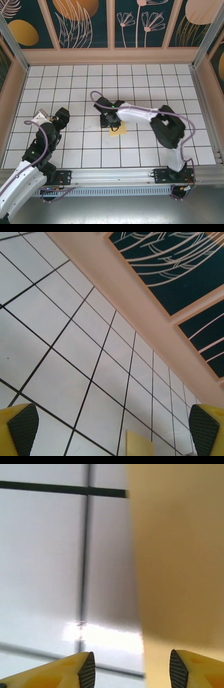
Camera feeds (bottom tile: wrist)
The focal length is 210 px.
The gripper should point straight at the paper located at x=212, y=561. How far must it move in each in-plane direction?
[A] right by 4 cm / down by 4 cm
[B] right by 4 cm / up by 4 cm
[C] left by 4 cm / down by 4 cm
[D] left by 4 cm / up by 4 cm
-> B
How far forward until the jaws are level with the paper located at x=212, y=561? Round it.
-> 3 cm
